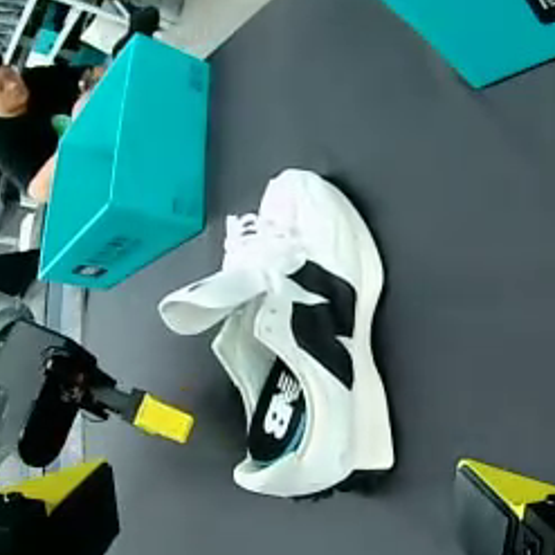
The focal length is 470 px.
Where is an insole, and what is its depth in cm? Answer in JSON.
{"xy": [279, 419], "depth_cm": 34.8}
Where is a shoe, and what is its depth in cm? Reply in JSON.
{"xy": [293, 295], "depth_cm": 35.9}
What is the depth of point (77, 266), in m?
0.734
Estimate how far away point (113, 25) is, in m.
2.841
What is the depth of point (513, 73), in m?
0.315
